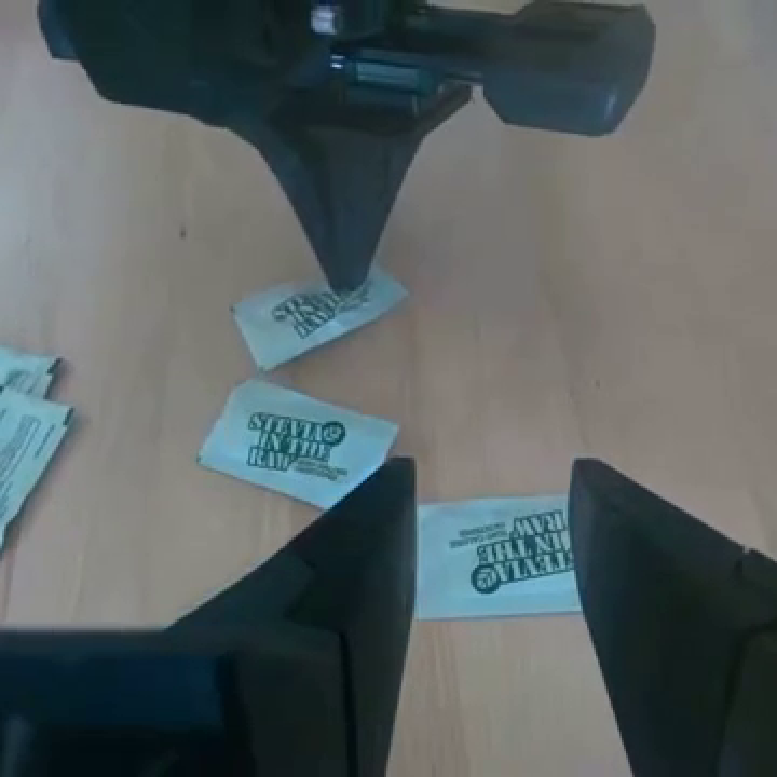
Operator: Which of left or right would make the claim 'the sweetener packet seen at (294, 316) isn't on the gripper's ___' a lie, judging by the camera view?
Robot: left
Operator: Which of the gripper's sides, left or right, faces the sweetener packet seen at (294, 316) from the wrist camera's view?
Robot: left
